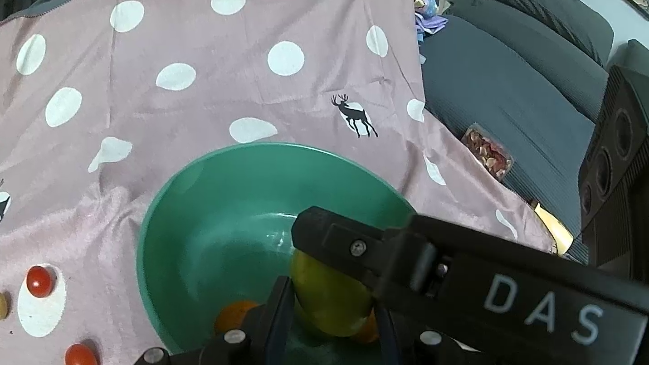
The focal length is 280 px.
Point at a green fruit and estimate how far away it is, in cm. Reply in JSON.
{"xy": [336, 304], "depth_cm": 10.9}
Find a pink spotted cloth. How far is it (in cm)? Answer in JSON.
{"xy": [184, 48], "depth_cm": 35.7}
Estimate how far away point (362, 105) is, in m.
0.485
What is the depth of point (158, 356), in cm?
6.2
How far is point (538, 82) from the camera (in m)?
0.538
